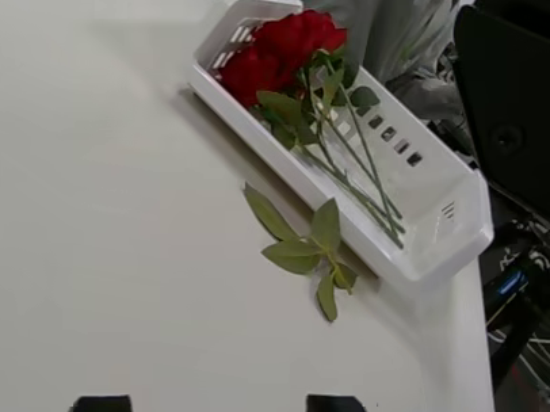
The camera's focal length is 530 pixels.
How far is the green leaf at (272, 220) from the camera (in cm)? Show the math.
Physical size ≈ 6.4 cm
Endpoints: (245, 188), (288, 239)
Size in pixels = sqrt((288 - 245)^2 + (239 - 188)^2) = 67 px
Distance from the camera = focal length * physical size / size in pixels = 530 * 6.4 / 67 = 50.6 cm
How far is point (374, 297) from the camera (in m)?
0.535
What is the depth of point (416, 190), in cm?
74.3
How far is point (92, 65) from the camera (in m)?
0.512
